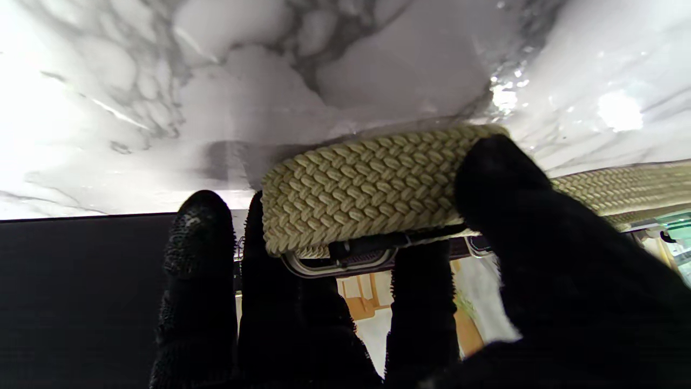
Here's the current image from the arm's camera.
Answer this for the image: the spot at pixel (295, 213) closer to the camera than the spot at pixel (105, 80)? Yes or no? No.
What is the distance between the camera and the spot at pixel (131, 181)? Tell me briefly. From the viewpoint of this photo, the spot at pixel (131, 181) is 0.11 meters away.
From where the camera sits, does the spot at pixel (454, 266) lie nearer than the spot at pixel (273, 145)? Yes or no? No.
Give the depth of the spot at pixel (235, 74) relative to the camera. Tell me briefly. From the viewpoint of this photo, the spot at pixel (235, 74) is 0.07 meters away.
